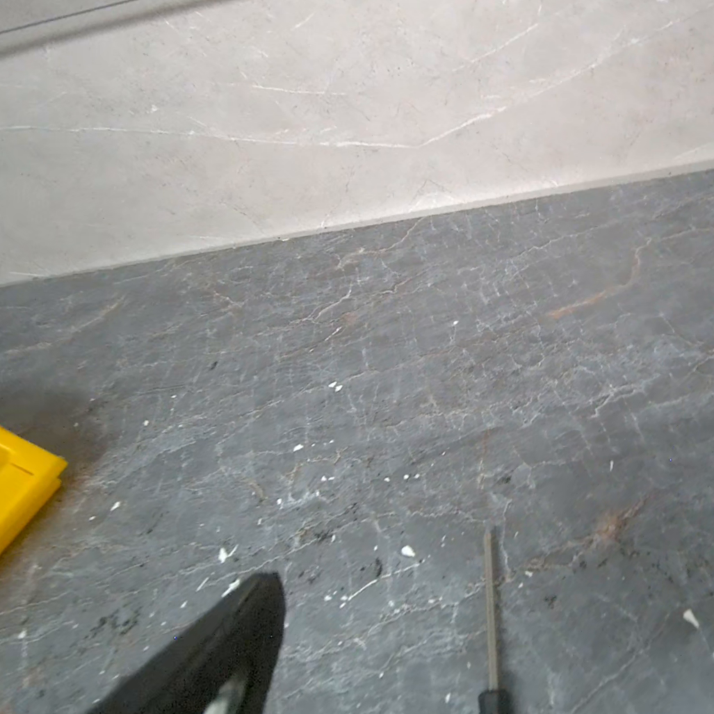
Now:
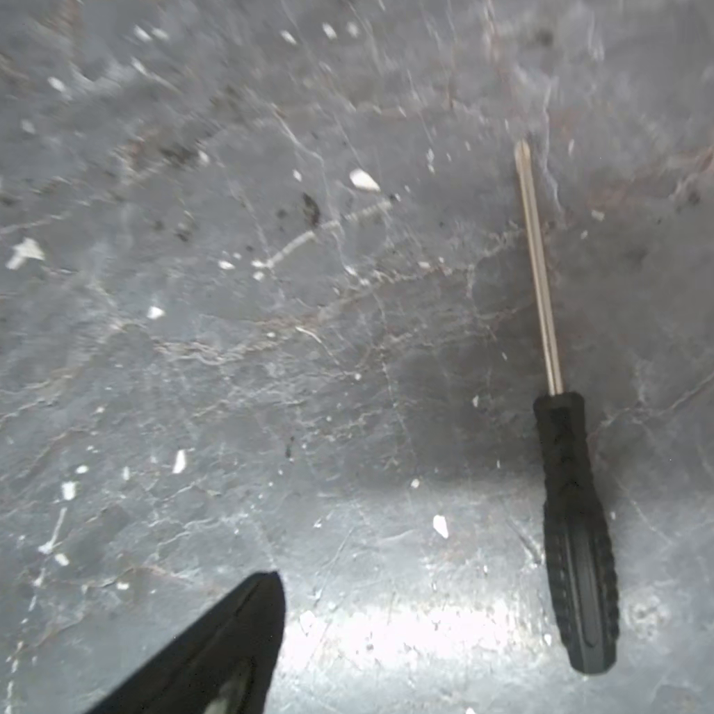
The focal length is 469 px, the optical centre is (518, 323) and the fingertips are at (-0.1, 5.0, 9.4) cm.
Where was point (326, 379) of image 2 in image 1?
[363, 675]
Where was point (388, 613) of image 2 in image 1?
out of view
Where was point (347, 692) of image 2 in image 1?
out of view
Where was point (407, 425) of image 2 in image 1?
out of view
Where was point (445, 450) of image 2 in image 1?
out of view
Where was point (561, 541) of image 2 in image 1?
out of view
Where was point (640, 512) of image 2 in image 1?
out of view
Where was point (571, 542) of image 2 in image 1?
out of view
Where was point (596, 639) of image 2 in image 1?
out of view
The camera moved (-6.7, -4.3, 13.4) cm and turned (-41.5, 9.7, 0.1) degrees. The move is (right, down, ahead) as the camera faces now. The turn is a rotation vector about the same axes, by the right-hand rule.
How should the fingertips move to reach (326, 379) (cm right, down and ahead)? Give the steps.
Match in image 1: (363, 675)
Lens distortion: small, but non-square pixels can throw off triangulation
Estimated depth ≈ 14.8 cm
Right of the camera ≈ -6.1 cm
Down from the camera ≈ 1.6 cm
Offset = (right, down, depth) − fingertips = (-6.1, 1.6, 14.8) − (-0.1, 5.0, 9.4) = (-6.0, -3.4, 5.4) cm
Between the fingers? no
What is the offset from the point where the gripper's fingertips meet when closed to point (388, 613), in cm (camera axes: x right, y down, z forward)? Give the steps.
Match in image 1: out of view, so can't triangulate
Estimated depth ≈ 14.7 cm
Right of the camera ≈ -4.1 cm
Down from the camera ≈ 8.5 cm
Offset = (right, down, depth) − fingertips = (-4.1, 8.5, 14.7) − (-0.1, 5.0, 9.4) = (-4.0, 3.5, 5.3) cm
Between the fingers? no
